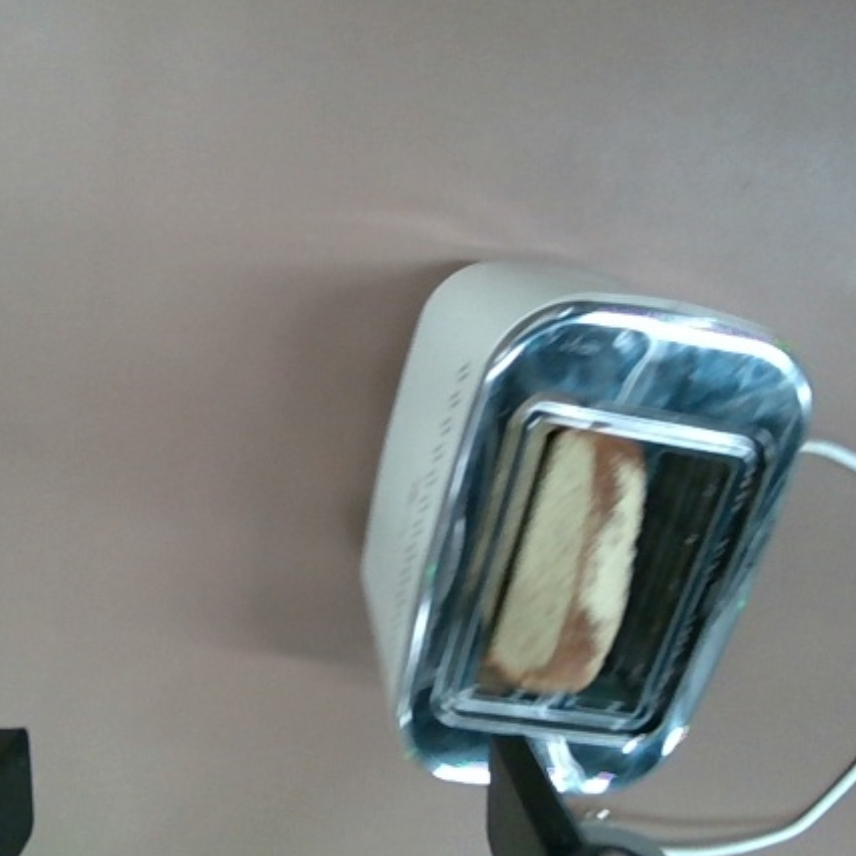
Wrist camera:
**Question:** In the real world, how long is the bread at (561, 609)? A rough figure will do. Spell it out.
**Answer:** one hundred eleven millimetres

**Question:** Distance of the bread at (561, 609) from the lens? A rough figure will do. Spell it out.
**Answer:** three hundred thirteen millimetres

